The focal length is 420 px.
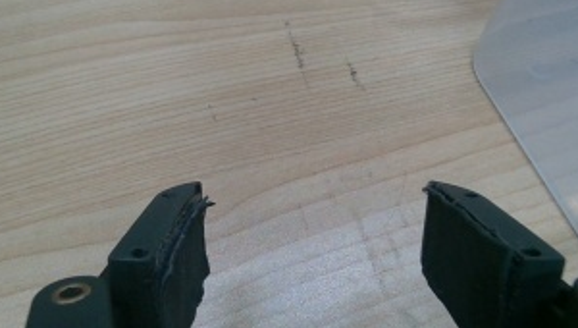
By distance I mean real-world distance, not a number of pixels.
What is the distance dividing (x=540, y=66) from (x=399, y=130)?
52mm

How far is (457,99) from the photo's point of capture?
0.180m

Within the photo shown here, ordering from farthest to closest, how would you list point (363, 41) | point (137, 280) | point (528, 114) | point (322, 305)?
point (363, 41) → point (528, 114) → point (322, 305) → point (137, 280)

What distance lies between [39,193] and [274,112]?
99 mm

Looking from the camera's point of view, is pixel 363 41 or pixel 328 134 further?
pixel 363 41

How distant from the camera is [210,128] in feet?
0.569

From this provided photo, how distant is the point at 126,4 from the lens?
0.686 ft

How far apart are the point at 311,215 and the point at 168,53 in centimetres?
10.2

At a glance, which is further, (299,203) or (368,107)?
(368,107)

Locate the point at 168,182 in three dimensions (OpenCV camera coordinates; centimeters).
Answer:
(-4.7, 0.7, 16.1)

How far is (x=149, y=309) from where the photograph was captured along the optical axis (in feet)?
0.222

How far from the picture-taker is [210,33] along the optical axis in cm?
19.9

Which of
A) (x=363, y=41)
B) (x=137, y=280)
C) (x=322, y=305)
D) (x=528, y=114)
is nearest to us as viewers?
(x=137, y=280)

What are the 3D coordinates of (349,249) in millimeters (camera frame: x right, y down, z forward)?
(21, 31, 148)

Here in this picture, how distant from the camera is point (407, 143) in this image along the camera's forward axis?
16.9cm

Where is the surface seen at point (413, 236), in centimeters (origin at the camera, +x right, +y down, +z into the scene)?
(4.4, 2.6, 15.0)

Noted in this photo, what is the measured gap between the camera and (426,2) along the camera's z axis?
0.683ft

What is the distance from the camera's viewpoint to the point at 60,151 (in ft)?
0.551

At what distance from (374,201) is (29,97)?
0.507 feet

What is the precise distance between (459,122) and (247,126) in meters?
0.087

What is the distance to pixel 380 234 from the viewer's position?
0.494 feet

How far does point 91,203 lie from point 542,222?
0.548 ft

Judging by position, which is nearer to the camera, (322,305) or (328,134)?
(322,305)
